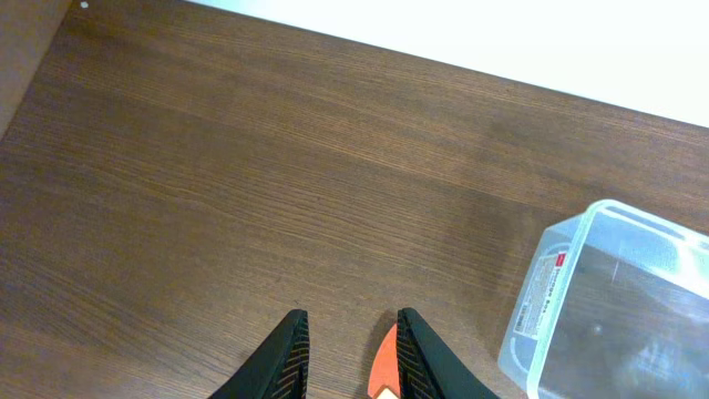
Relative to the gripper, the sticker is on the right.
